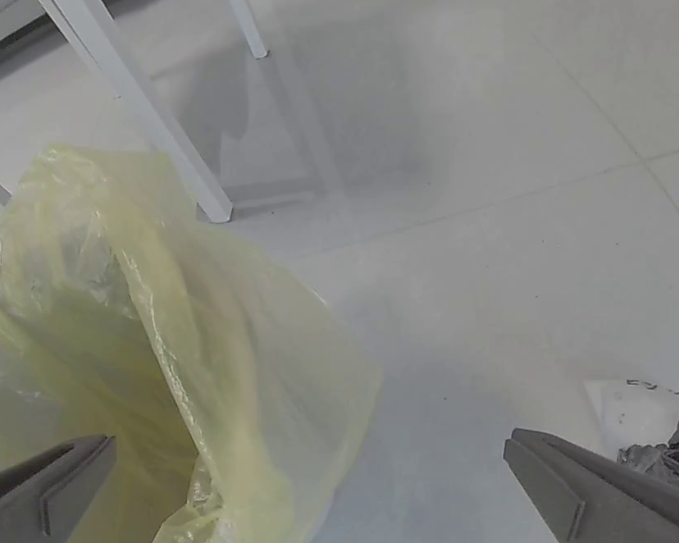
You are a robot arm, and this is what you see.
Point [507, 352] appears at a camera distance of 0.375 m.
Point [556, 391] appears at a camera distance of 0.348 m.
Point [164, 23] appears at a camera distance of 0.932 m.
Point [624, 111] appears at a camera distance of 0.468 m.
